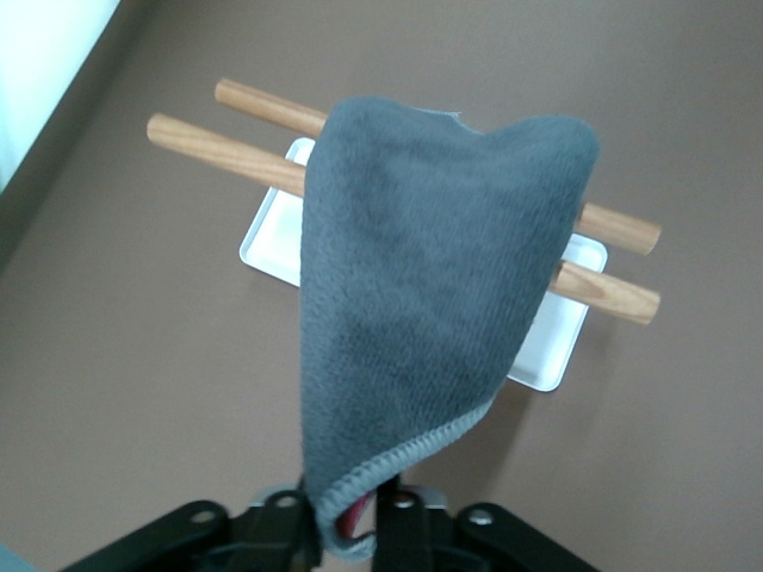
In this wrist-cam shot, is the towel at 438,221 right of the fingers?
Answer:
Yes.
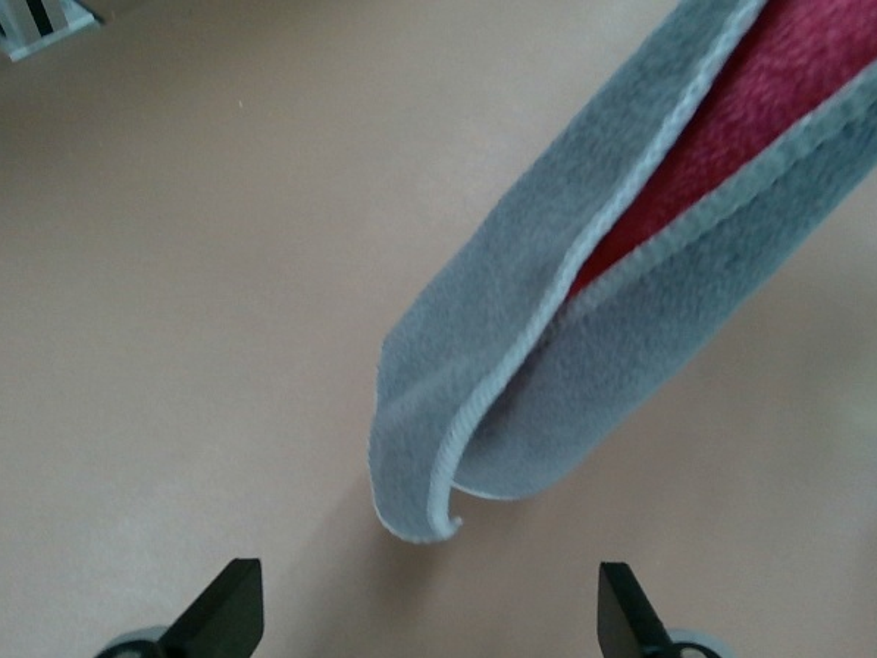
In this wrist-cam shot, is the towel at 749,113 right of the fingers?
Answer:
Yes.
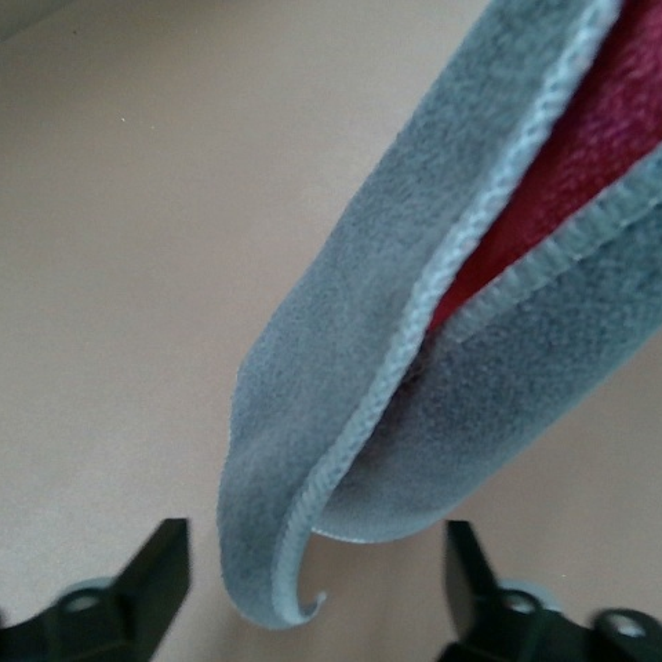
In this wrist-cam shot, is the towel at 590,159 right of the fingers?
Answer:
Yes.
